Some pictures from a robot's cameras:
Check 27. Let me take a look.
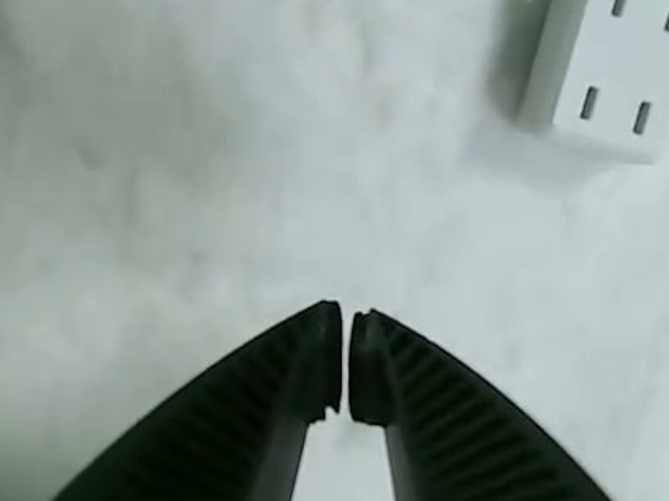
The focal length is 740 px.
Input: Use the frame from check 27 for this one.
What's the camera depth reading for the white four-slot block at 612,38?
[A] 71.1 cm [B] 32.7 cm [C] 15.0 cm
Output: [C]
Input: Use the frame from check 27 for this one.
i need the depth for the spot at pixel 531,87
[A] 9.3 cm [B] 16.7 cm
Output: [B]
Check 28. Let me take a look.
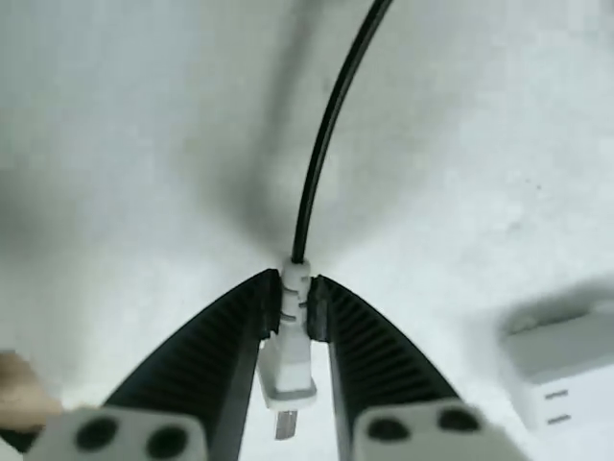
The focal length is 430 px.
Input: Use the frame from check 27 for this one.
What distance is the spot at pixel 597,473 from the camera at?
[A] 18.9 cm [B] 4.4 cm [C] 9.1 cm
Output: [A]
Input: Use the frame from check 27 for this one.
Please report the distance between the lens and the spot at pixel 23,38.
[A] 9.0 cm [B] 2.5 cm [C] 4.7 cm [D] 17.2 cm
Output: [D]
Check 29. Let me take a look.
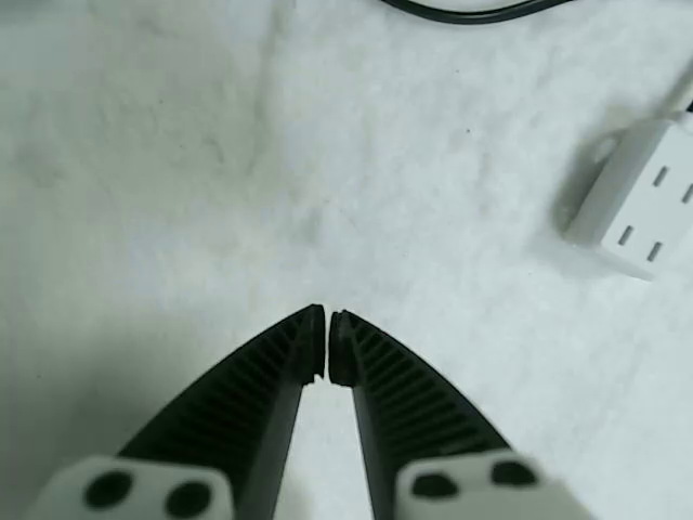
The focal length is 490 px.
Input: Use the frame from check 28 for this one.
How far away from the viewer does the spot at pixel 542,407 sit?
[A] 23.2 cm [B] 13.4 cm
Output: [B]
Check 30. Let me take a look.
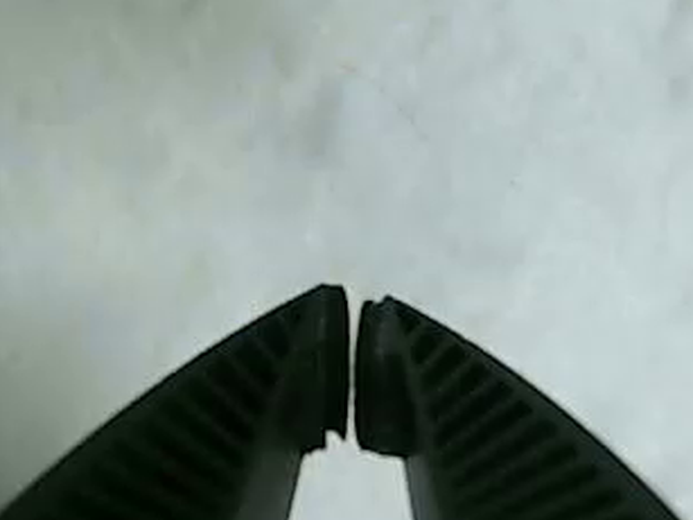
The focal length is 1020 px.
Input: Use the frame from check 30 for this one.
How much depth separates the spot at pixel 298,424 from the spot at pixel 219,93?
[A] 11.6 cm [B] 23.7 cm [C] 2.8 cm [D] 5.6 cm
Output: [D]
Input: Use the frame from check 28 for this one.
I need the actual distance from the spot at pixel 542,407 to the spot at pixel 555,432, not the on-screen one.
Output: 1.4 cm
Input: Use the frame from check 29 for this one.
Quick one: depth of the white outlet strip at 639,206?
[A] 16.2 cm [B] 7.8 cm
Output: [A]
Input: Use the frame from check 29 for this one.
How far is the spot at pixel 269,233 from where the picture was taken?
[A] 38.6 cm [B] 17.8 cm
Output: [B]
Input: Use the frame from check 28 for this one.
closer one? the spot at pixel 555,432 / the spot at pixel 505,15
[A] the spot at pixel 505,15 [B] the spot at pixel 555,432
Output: [A]
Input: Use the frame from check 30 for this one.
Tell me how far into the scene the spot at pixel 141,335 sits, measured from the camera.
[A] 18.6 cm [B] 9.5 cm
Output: [A]
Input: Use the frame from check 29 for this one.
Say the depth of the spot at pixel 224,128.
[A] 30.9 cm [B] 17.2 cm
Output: [B]
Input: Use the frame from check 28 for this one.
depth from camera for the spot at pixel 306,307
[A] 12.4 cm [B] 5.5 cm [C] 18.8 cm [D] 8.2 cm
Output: [A]
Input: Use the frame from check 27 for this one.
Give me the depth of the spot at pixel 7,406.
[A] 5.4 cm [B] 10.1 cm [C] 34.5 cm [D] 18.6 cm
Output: [D]
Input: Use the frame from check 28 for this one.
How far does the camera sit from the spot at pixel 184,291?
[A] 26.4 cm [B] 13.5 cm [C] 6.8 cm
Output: [B]
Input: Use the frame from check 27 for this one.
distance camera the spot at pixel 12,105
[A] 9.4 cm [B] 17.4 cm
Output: [B]
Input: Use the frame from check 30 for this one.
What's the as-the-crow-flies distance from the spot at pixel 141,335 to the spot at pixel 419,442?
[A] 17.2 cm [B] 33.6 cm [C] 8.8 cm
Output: [C]
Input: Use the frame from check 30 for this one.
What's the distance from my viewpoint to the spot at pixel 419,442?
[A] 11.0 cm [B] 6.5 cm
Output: [A]
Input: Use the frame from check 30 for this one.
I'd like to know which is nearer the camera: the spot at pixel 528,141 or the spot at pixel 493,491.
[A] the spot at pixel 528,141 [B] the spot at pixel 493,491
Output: [B]
